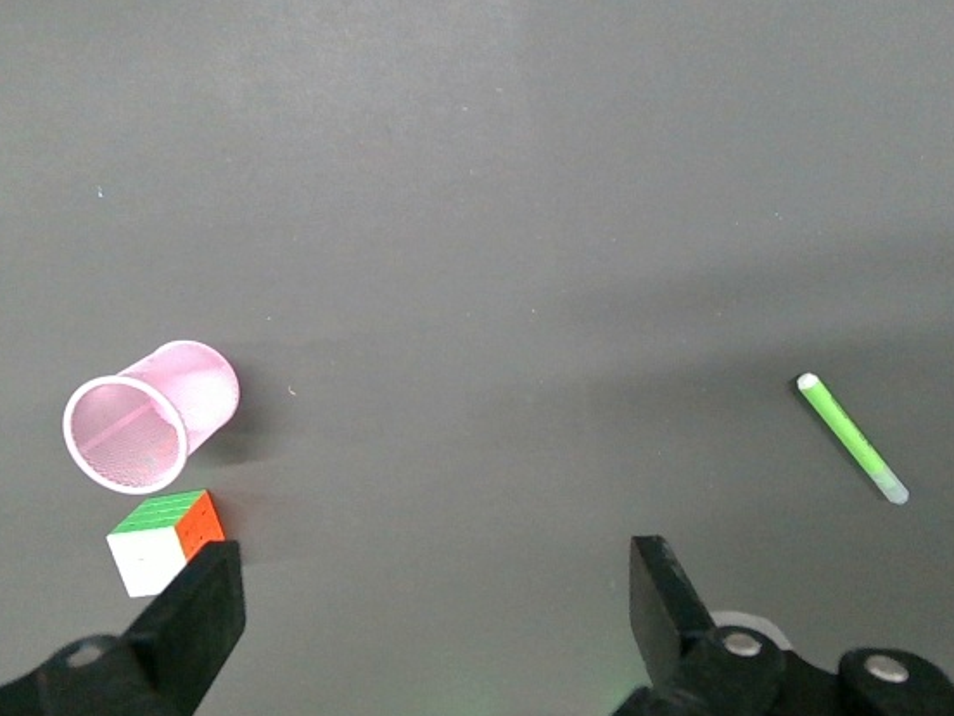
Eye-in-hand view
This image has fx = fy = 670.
**Question:** how far r the fingers from the pink cup
**Answer:** 444 millimetres

**Question:** In this image, how far are the gripper's fingertips from the marker at pixel (811, 386)?
**Answer:** 424 millimetres

**Question:** Looking down the gripper's axis, how far ahead of the tips is the small colored cube?
**Answer:** 352 millimetres

